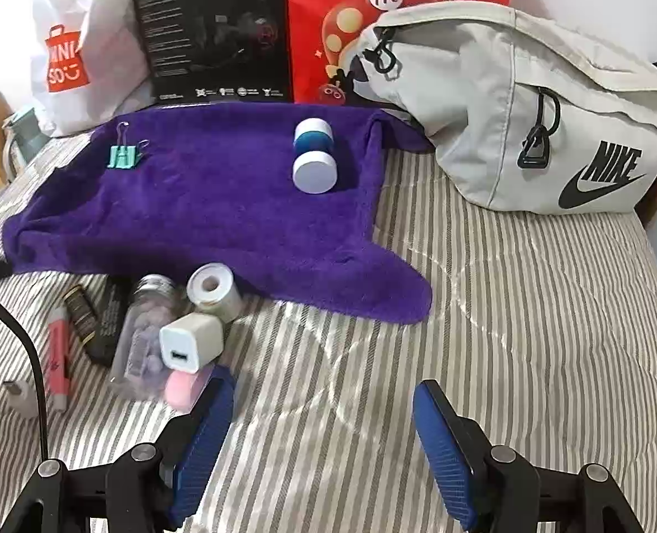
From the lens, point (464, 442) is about 7.6 centimeters away.
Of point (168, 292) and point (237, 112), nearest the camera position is point (168, 292).
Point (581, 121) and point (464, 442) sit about 27.1 centimeters from each other.
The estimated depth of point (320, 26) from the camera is 30.0 centimeters.
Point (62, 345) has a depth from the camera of 19.7 centimeters.
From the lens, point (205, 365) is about 18.3 centimeters away.
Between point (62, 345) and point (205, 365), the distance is 13.1 centimeters.
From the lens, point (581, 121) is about 20.5 centimeters away.
